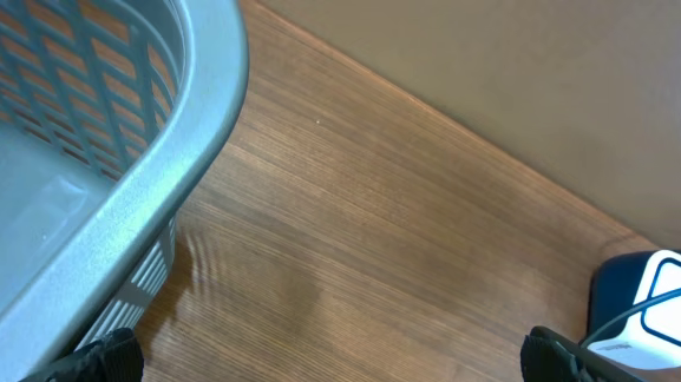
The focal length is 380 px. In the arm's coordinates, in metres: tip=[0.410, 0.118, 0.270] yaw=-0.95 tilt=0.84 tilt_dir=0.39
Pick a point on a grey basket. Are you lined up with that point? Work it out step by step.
Grey basket: pixel (152, 117)
Where the gripper would land if it went straight down: (254, 352)
Offset right in the image ≈ -0.078 m
Offset up in the image ≈ 0.121 m
Image right, in the arm's axes = (cos(yaw), sin(yaw)) = (cos(-0.95), sin(-0.95)) = (0.582, -0.813)
Image up, in the arm's axes = (-sin(yaw), cos(yaw)) = (0.813, 0.582)
Move = offset right × image right + offset up × image up = -0.078 × (0.582, -0.813) + 0.121 × (0.813, 0.582) = (0.053, 0.134) m
New position = tip + move = (0.410, 0.118) + (0.053, 0.134) = (0.463, 0.252) m
Distance to move = √(0.053² + 0.134²) = 0.144 m
Lined up (within 0.02 m)? 0.144 ≥ 0.02, so no
